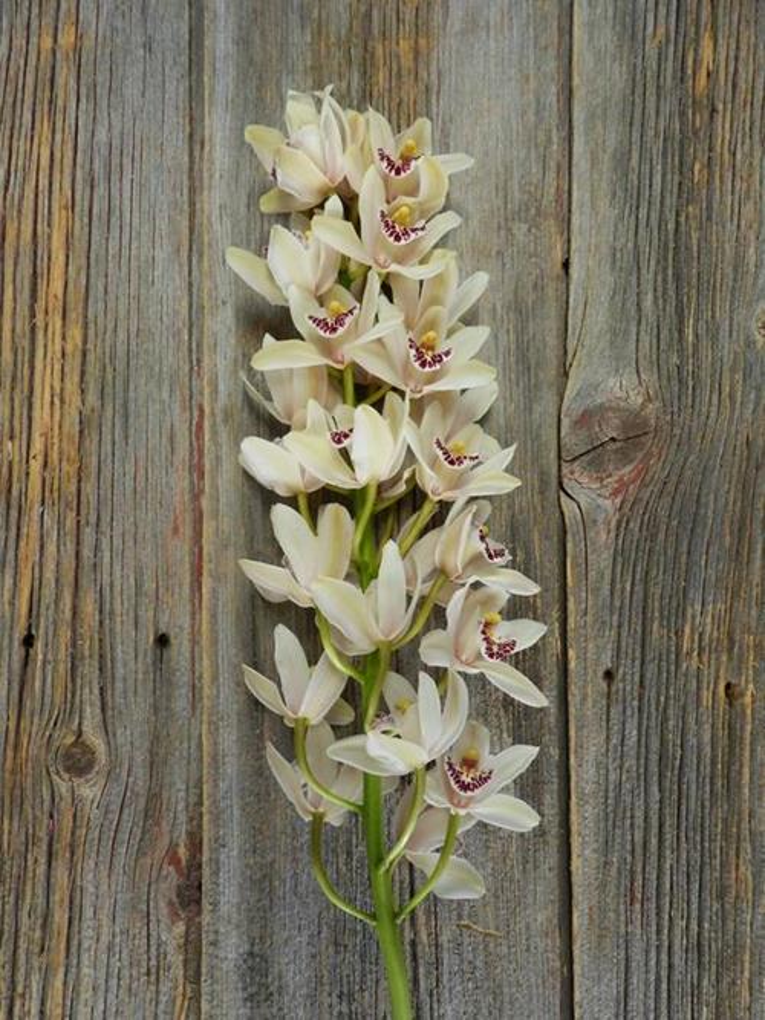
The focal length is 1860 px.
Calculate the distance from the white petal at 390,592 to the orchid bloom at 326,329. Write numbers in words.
fifteen centimetres
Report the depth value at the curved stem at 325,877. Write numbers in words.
one hundred centimetres
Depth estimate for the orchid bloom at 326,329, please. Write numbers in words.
one hundred centimetres
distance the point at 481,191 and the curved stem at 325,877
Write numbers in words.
forty centimetres
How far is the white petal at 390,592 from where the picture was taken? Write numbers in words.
ninety-seven centimetres
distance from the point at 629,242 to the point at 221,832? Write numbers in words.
forty-one centimetres
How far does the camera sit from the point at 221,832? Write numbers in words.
one hundred five centimetres
